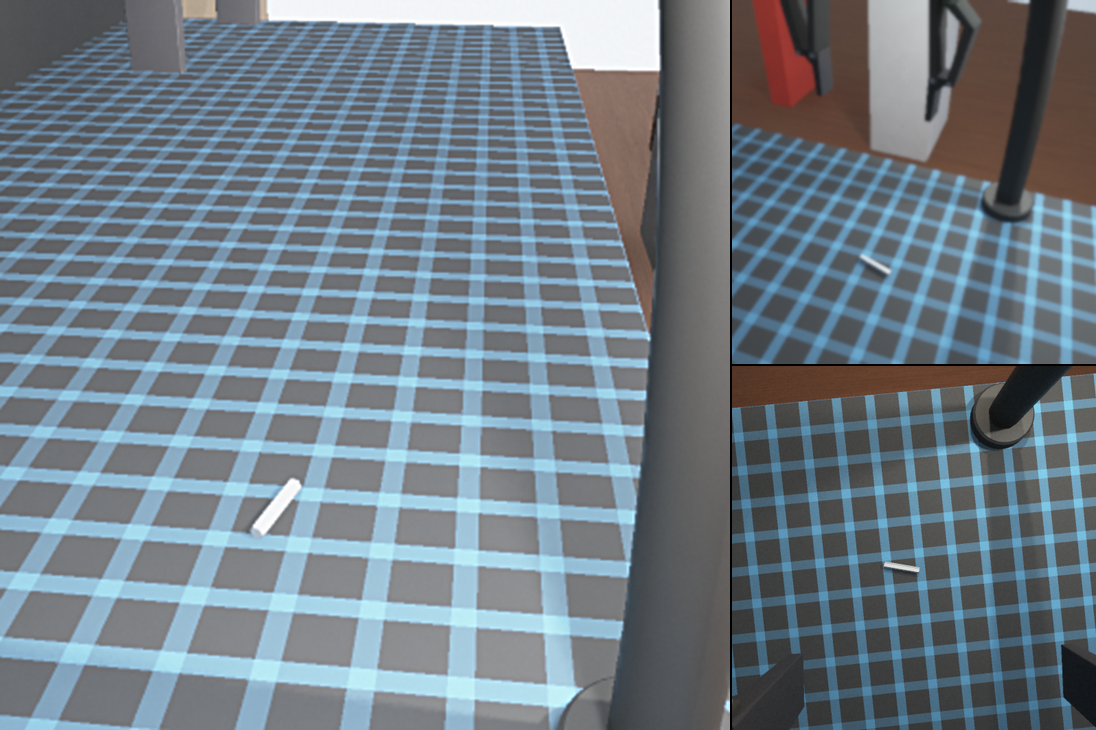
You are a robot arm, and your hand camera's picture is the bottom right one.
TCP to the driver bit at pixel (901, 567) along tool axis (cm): 27.7
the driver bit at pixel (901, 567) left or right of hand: left
